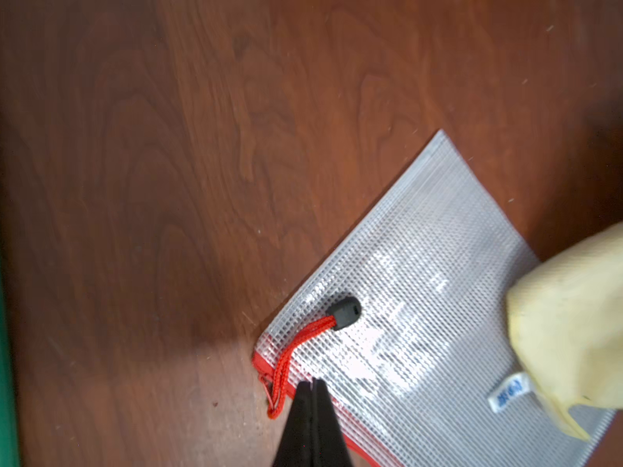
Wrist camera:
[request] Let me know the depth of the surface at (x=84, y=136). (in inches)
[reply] around 5.1 inches
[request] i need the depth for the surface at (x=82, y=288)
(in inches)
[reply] around 5.0 inches
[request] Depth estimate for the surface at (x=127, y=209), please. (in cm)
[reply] around 13.3 centimeters
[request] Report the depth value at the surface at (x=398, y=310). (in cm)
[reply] around 16.1 centimeters
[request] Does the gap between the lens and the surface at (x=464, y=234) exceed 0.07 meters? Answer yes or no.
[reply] yes
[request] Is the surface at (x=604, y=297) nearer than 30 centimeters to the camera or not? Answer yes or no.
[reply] yes
